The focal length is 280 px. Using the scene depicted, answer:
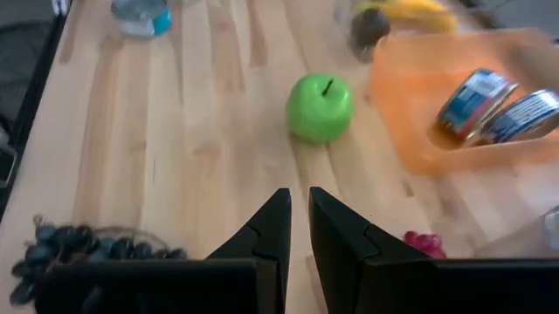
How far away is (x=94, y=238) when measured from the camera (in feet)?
0.884

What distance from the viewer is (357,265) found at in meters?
0.060

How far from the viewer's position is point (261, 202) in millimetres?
319

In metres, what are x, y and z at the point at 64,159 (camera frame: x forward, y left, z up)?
(0.333, 0.253, -0.006)

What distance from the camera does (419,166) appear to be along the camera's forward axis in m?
0.328

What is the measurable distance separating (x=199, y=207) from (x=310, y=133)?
149 millimetres

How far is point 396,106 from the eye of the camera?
34.9 cm

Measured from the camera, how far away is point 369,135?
1.233ft

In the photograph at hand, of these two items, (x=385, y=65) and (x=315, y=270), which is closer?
(x=315, y=270)

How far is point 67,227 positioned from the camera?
261 mm

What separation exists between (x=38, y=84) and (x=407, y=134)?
0.490 meters

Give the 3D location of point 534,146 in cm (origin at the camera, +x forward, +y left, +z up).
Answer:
(31.4, -28.5, 0.9)

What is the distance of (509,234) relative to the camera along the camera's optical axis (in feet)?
1.029

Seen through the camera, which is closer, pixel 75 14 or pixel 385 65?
pixel 385 65

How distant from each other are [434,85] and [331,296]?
0.441 metres

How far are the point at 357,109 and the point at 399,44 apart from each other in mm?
105

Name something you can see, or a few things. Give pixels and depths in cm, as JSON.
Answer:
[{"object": "apple", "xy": [320, 106], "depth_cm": 31.0}]

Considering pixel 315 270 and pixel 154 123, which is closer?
pixel 315 270
